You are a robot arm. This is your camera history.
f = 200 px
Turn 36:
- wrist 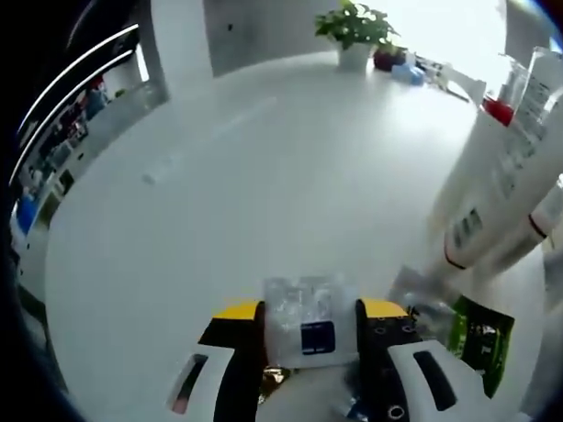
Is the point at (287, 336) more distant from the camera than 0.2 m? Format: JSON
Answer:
{"estimate": false}
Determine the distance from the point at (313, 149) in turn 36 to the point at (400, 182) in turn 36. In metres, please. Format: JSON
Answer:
{"estimate_m": 0.11}
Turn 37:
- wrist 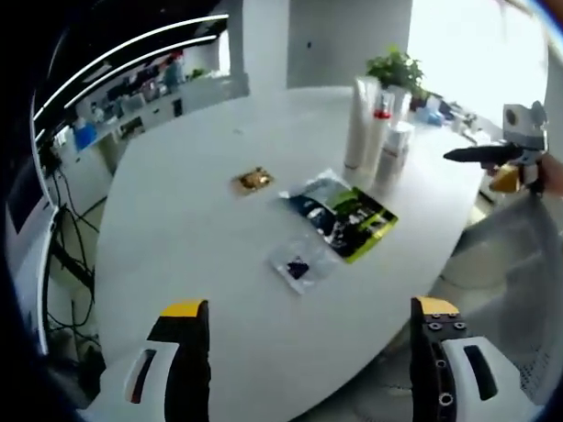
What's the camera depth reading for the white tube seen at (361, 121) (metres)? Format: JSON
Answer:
{"estimate_m": 0.25}
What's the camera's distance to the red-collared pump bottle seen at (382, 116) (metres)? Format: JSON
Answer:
{"estimate_m": 0.26}
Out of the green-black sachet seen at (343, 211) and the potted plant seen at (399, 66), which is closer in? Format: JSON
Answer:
{"estimate": "green-black sachet"}
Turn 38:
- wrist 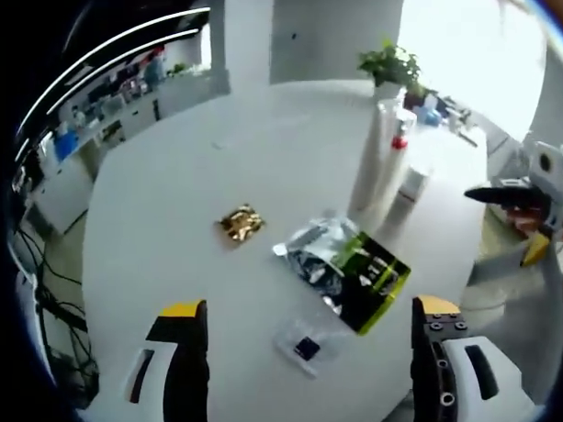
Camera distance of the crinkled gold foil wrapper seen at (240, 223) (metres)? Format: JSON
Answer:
{"estimate_m": 0.29}
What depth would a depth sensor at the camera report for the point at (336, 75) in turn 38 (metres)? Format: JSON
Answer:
{"estimate_m": 2.05}
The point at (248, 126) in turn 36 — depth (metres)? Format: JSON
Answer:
{"estimate_m": 0.30}
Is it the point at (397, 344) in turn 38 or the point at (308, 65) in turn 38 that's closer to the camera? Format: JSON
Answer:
{"estimate": "point at (397, 344) in turn 38"}
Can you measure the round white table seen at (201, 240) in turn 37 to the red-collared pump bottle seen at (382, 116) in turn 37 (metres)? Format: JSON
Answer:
{"estimate_m": 0.34}
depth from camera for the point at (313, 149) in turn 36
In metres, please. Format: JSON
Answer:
{"estimate_m": 0.23}
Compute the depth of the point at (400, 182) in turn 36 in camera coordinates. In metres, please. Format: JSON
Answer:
{"estimate_m": 0.18}
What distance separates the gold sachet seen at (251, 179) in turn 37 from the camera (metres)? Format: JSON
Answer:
{"estimate_m": 0.36}
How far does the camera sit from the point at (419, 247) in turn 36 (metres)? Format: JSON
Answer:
{"estimate_m": 0.13}
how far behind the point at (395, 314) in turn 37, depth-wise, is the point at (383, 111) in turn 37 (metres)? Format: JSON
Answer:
{"estimate_m": 0.10}
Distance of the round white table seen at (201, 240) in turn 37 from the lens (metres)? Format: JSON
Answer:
{"estimate_m": 0.26}
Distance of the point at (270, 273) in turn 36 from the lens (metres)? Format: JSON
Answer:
{"estimate_m": 0.14}
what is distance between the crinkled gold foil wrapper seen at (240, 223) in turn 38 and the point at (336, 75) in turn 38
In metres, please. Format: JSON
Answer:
{"estimate_m": 2.64}
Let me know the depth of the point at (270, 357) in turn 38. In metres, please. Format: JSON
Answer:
{"estimate_m": 0.17}
